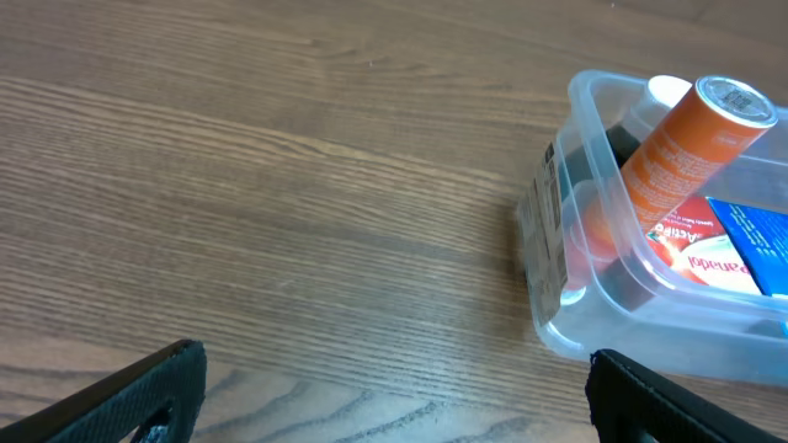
TCP to the container at pixel (729,348) along tool axis: 81 millimetres.
the container at pixel (729,348) horizontal offset from tool tip: Right 170 millimetres.
